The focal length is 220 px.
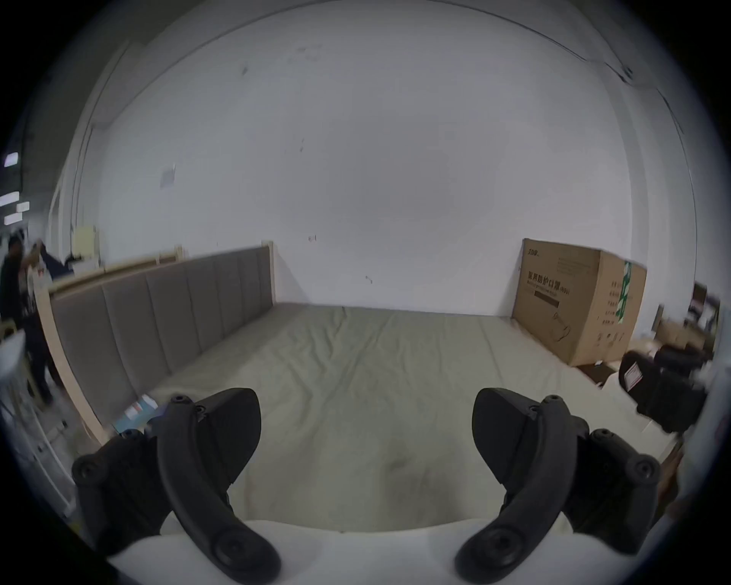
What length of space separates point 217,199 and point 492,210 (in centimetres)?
172.2

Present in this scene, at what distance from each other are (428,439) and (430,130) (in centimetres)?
135.8

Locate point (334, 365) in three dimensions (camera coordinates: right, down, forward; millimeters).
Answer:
(-100, 232, 671)

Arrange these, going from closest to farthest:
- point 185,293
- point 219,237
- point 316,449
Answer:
point 316,449
point 185,293
point 219,237

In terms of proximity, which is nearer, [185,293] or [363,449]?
[363,449]

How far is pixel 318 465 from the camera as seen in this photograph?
1.070 feet

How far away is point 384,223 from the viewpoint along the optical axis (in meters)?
1.118

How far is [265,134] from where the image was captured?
1.020 meters

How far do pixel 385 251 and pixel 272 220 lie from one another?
2.266 feet

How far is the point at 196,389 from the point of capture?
1.504 ft

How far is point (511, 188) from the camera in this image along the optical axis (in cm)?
97.5

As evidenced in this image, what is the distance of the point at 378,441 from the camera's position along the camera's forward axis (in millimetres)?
397

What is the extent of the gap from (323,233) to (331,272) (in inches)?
8.95

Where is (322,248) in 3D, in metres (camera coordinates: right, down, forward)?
(-0.243, -0.256, 1.185)

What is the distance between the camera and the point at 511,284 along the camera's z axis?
1.127 metres

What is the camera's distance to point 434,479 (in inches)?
11.75

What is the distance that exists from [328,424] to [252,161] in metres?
1.437

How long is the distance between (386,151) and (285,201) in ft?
2.073

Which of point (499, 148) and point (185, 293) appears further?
point (499, 148)

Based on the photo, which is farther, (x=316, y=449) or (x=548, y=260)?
(x=548, y=260)

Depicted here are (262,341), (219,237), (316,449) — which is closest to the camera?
(316,449)

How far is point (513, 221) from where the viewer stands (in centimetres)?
102.8

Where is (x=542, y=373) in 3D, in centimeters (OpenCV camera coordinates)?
(65.4, 29.5, 59.4)
